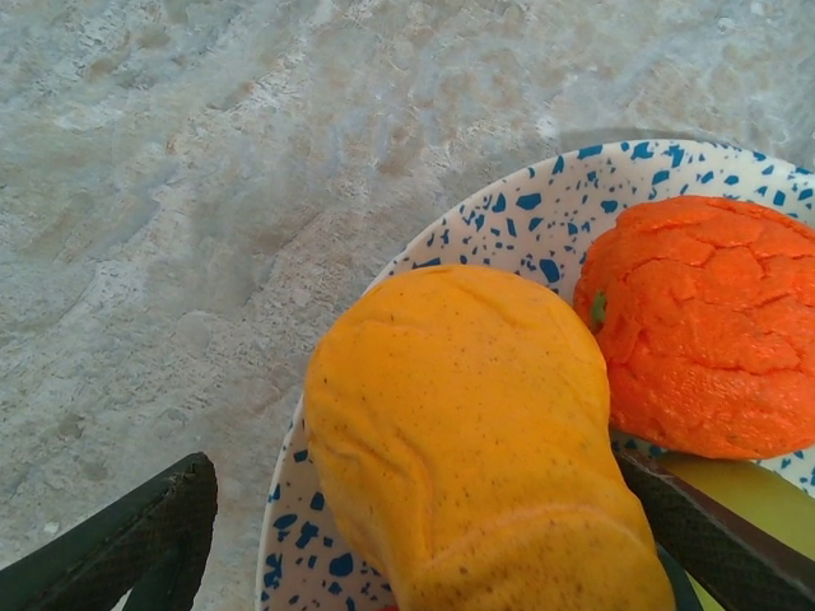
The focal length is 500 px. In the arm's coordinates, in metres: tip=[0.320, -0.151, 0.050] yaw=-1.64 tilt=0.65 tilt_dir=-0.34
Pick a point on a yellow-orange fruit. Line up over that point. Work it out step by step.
Yellow-orange fruit: pixel (459, 433)
Where the gripper would land: (412, 479)
Gap right in the picture: about 0.002 m
Gap up in the picture: about 0.010 m
Picture right, in the arm's axes = (cos(yaw), sin(yaw)) = (cos(-1.64), sin(-1.64)) = (-0.069, -0.998)
Picture up, in the arm's axes = (-sin(yaw), cos(yaw)) = (0.998, -0.069)
Move = gap right * picture right + gap up * picture up = 0.002 * (-0.069, -0.998) + 0.010 * (0.998, -0.069) = (0.010, -0.003) m
Target = tip + move = (0.320, -0.151) + (0.010, -0.003) = (0.330, -0.154) m
Distance to move = sqrt(0.010^2 + (-0.003)^2) = 0.010 m
Already lined up (within 0.02 m)? 0.010 < 0.02, so yes
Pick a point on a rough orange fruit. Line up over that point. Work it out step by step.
Rough orange fruit: pixel (713, 331)
Where the gripper would land: (412, 479)
Gap right in the picture: about 0.057 m
Gap up in the picture: about 0.027 m
Picture right, in the arm's axes = (cos(yaw), sin(yaw)) = (cos(-1.64), sin(-1.64)) = (-0.069, -0.998)
Picture up, in the arm's axes = (-sin(yaw), cos(yaw)) = (0.998, -0.069)
Move = gap right * picture right + gap up * picture up = 0.057 * (-0.069, -0.998) + 0.027 * (0.998, -0.069) = (0.023, -0.059) m
Target = tip + move = (0.320, -0.151) + (0.023, -0.059) = (0.343, -0.210) m
Distance to move = sqrt(0.023^2 + (-0.059)^2) = 0.063 m
Already lined up (within 0.02 m)? 0.063 >= 0.02, so no
